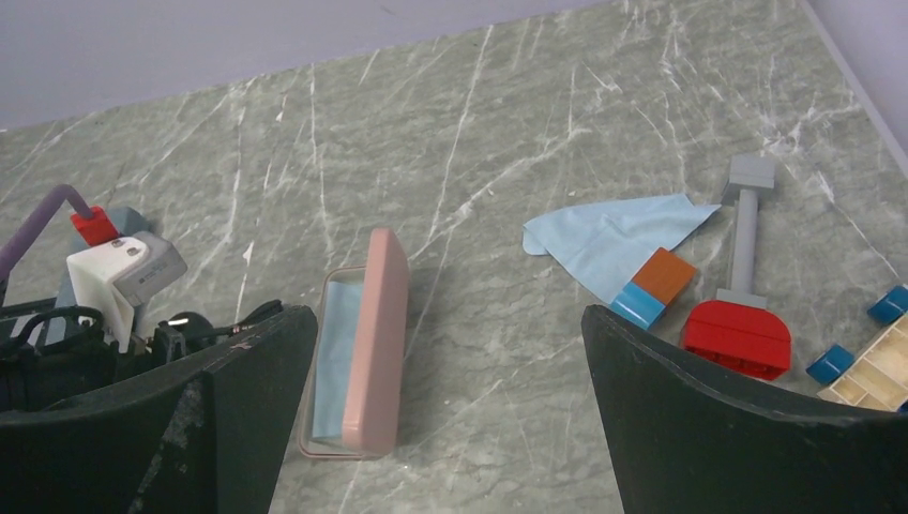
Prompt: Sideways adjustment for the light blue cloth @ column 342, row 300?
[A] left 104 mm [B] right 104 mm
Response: [A]

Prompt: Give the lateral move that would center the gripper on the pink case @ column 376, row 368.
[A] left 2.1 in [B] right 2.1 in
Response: [A]

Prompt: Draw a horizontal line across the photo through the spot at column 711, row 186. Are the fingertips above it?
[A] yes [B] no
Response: [B]

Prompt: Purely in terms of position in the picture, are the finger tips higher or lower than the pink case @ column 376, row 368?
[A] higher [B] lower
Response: [A]

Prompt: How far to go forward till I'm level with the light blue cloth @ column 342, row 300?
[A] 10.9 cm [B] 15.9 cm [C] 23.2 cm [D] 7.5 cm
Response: [B]

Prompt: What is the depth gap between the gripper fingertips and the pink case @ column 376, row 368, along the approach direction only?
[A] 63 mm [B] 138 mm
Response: [A]

